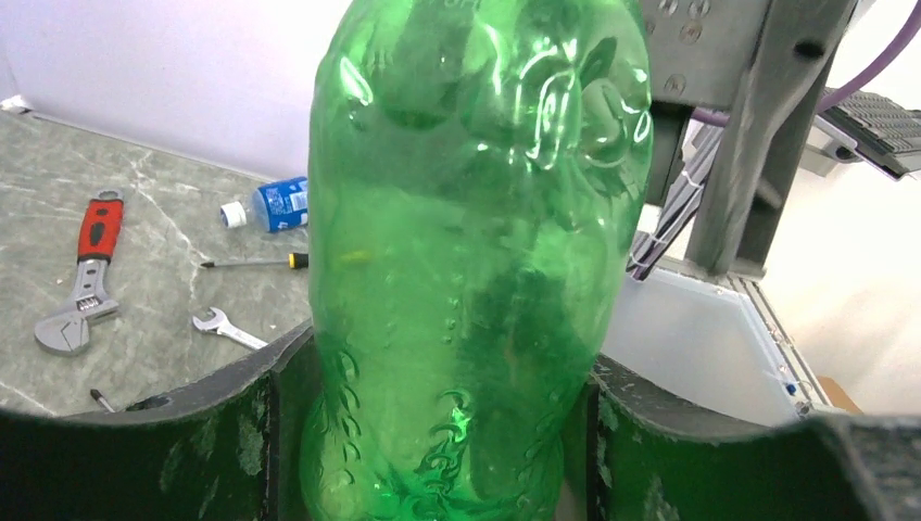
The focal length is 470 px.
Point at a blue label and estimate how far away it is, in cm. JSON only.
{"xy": [282, 194], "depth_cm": 60.3}
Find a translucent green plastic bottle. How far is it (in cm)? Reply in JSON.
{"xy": [481, 124], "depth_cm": 7.7}
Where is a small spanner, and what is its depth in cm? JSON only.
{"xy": [62, 330], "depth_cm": 43.4}
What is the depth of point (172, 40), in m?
0.633
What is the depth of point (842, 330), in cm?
120.4
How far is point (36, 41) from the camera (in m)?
0.647
